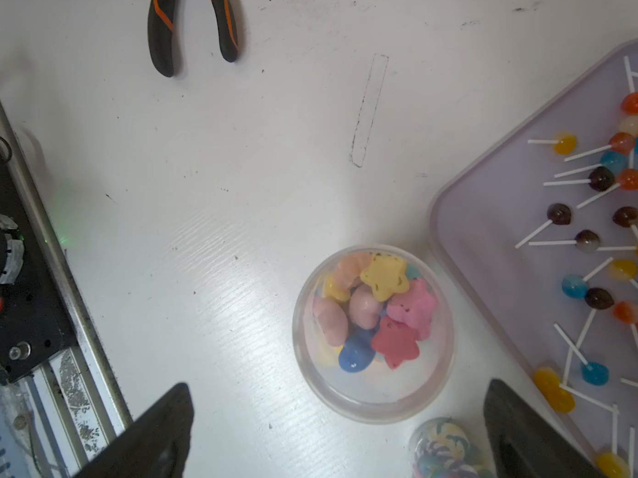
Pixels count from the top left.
Tapping the swirled sweets at column 445, row 462 on its right side as the camera sees it: will that move the swirled sweets at column 445, row 462 away from the pliers at column 164, row 28?
No

To get the swirled sweets at column 445, row 462 farther from the gripper, should someone slide it left or right in the camera image?
Right

Is the pliers at column 164, row 28 closest to the left or right edge of the photo?
Left

If your eyes travel down the frame, which of the swirled sweets at column 445, row 462 or the pliers at column 164, row 28 is the final one they meet?
The swirled sweets

